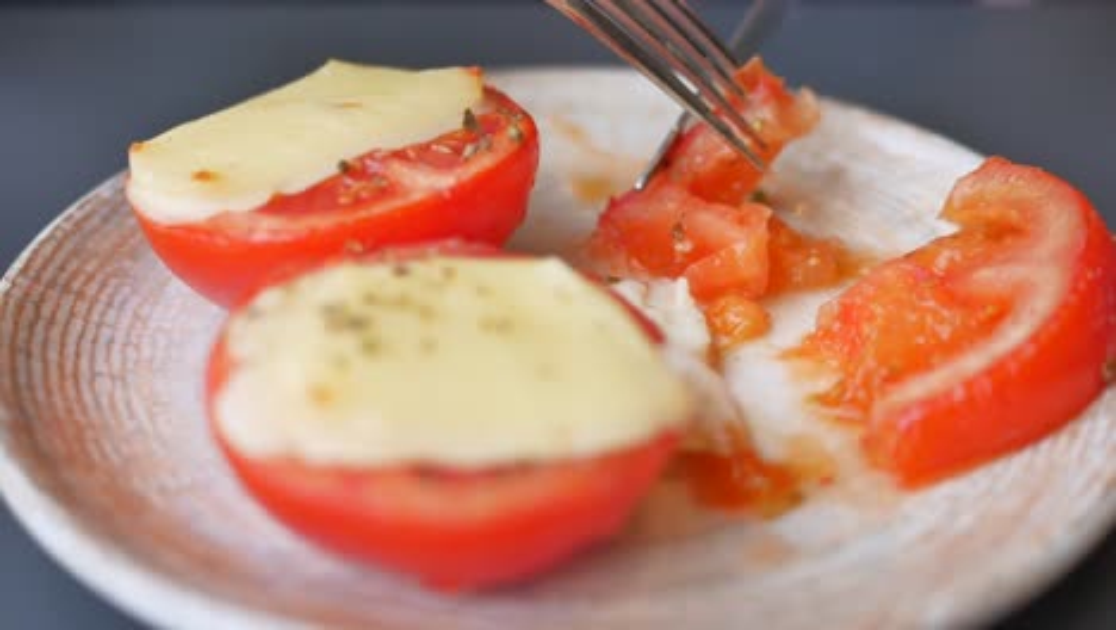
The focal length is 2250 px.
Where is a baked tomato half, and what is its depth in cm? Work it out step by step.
Location: (435, 492)
Endpoints: (215, 354), (630, 511)
Size in the image = √((630 - 215)² + (511 - 354)²) = 444 px
Actual size ≈ 6.4 cm
Depth = focal length · actual size / size in the image = 2250 · 6.4 / 444 = 32.4 cm
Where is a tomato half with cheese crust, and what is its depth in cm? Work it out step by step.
Location: (447, 497)
Endpoints: (227, 459), (633, 507)
Size in the image = √((633 - 227)² + (507 - 459)²) = 409 px
Actual size ≈ 5.9 cm
Depth = focal length · actual size / size in the image = 2250 · 5.9 / 409 = 32.5 cm
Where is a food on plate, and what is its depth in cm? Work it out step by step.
Location: (447, 409)
Endpoints: (208, 390), (680, 428)
Size in the image = √((680 - 208)² + (428 - 390)²) = 474 px
Actual size ≈ 6.9 cm
Depth = focal length · actual size / size in the image = 2250 · 6.9 / 474 = 32.8 cm
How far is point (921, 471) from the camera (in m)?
0.37
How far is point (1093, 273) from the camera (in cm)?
38.5
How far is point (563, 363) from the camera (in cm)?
33.1
